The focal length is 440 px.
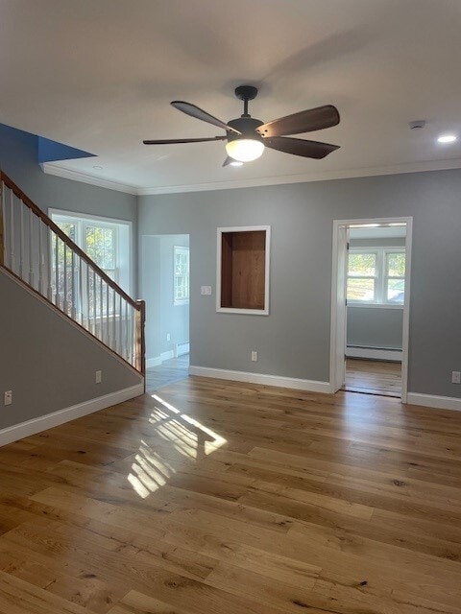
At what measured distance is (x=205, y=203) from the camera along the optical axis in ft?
19.9

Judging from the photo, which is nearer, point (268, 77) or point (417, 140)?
point (268, 77)

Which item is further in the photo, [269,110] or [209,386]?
[209,386]

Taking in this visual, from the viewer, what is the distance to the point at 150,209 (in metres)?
6.49

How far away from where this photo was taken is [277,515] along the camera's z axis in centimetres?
264

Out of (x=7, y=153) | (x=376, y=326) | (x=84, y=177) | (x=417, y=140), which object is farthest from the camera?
(x=376, y=326)

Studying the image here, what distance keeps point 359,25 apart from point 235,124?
0.90 metres

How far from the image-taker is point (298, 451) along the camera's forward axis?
362cm

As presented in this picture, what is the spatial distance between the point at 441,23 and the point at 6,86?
257cm

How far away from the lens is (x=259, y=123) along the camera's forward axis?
9.14 feet

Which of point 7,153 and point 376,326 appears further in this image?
point 376,326

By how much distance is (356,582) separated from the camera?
2070 millimetres

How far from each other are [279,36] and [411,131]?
1.91m

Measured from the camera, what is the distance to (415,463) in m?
3.41

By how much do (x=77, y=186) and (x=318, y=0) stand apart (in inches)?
169

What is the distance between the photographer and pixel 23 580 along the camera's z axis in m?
2.04

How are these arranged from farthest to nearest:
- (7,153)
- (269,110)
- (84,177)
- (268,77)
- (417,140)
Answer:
(84,177), (7,153), (417,140), (269,110), (268,77)

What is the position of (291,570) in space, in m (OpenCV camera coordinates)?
(0.30, 1.28, 2.15)

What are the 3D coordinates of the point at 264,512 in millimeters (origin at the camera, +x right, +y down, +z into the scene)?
(206, 1247, 2676)

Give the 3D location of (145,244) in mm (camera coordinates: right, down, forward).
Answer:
(-1279, -947, 6652)

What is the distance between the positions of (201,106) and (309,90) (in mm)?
784

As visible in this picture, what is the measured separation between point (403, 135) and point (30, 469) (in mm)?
3998

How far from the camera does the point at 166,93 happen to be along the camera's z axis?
2.94 m
